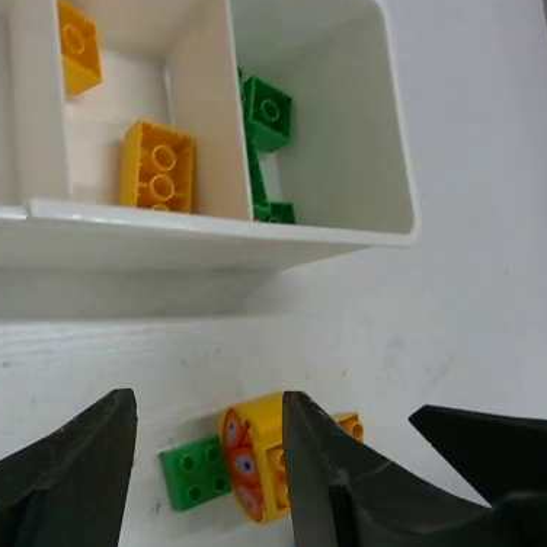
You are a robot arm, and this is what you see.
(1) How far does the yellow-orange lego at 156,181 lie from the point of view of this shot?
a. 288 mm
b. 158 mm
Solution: a.
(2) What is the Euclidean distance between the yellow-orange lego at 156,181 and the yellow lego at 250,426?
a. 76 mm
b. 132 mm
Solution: b.
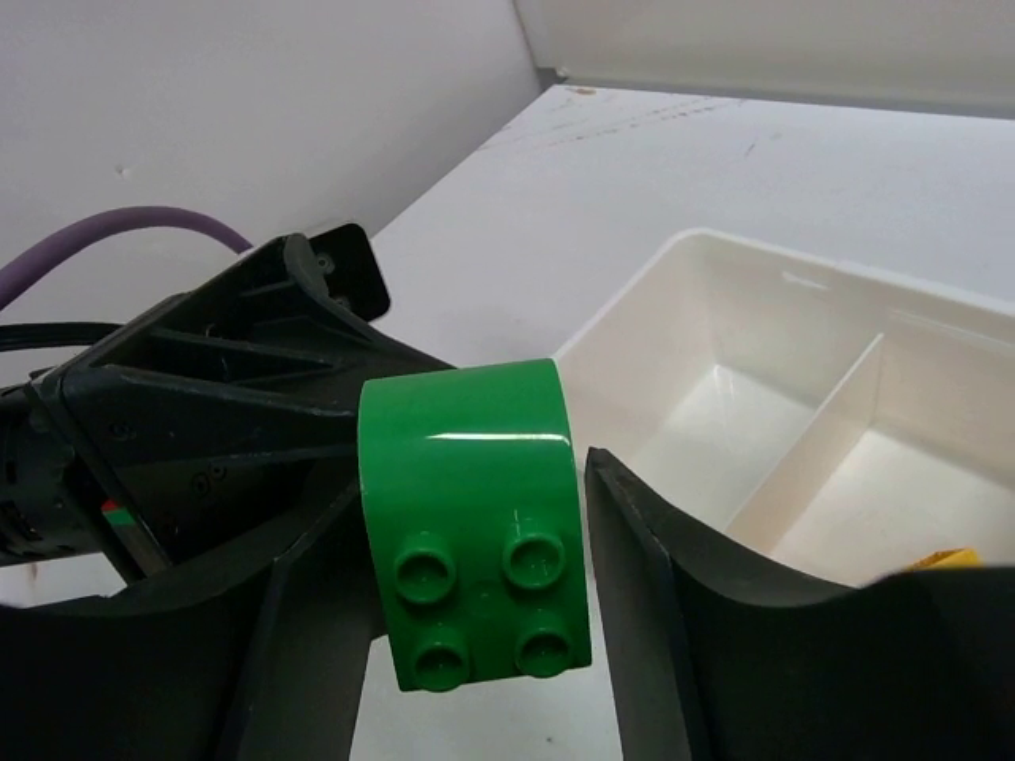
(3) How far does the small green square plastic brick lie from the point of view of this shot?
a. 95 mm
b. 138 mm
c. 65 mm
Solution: a.
